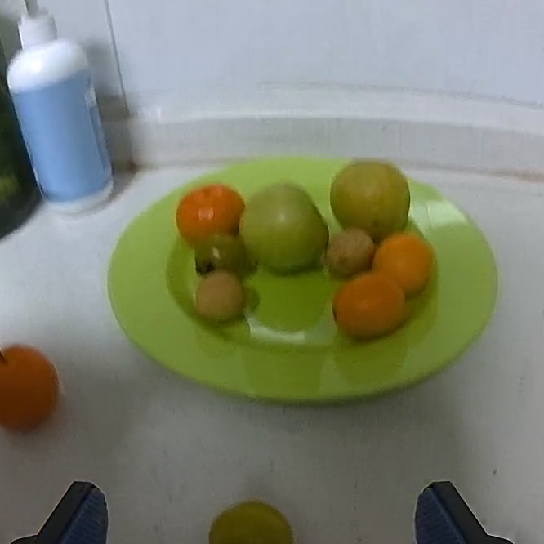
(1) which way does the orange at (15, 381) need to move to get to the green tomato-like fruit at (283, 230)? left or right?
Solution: Right
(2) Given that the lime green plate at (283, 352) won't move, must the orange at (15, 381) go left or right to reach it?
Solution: Right
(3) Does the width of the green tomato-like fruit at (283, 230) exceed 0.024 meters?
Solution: Yes
